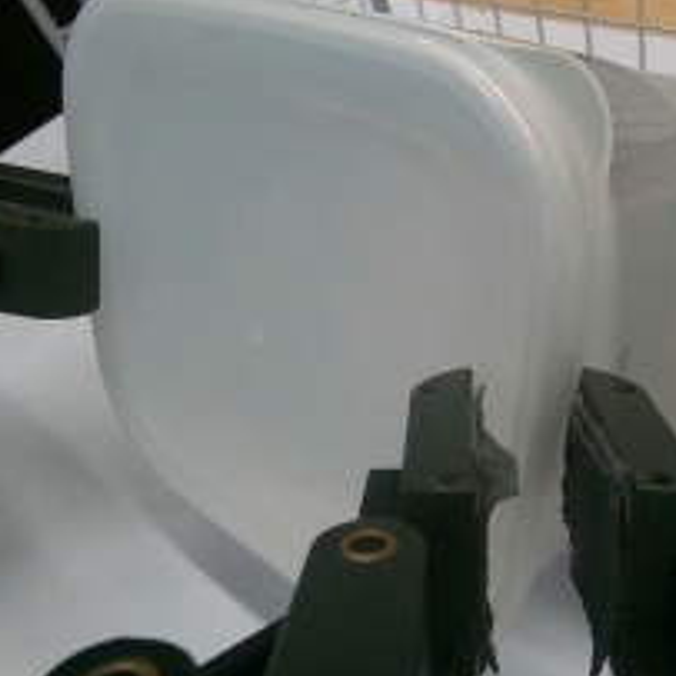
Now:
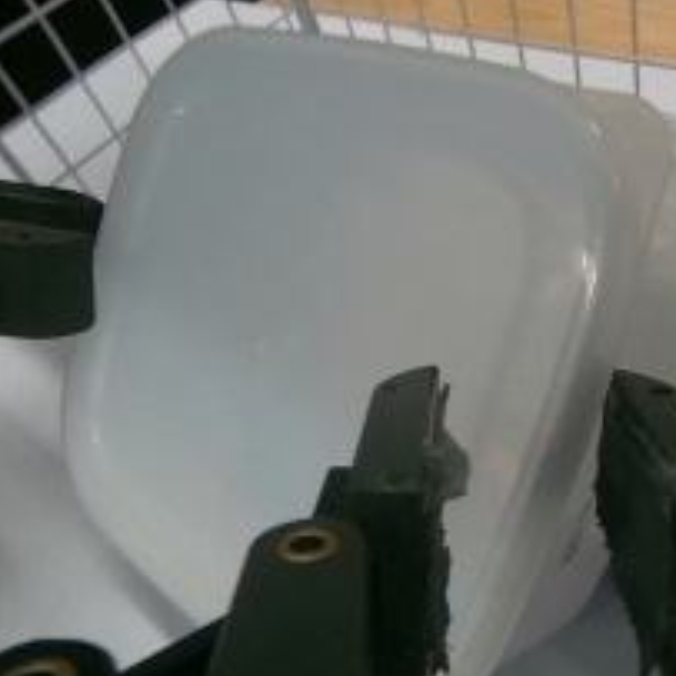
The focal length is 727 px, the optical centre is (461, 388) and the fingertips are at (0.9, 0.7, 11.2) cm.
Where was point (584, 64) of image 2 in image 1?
[648, 40]
